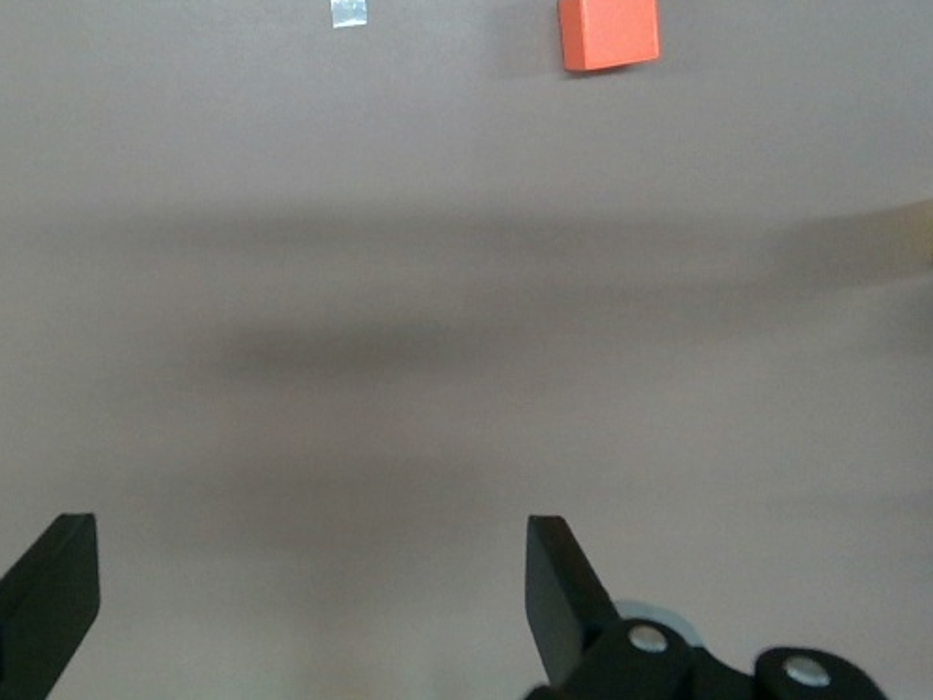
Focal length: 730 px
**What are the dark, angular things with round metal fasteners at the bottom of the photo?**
Black gripper fingers

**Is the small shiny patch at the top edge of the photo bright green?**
No, the small shiny patch is silvery, not green.

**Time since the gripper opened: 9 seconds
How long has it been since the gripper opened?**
It has been 9 seconds since the gripper opened.

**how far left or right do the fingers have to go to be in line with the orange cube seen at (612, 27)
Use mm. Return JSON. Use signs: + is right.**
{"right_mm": 172}

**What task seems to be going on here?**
The open gripper seems to be over a grey surface, possibly getting ready to pick up a block.

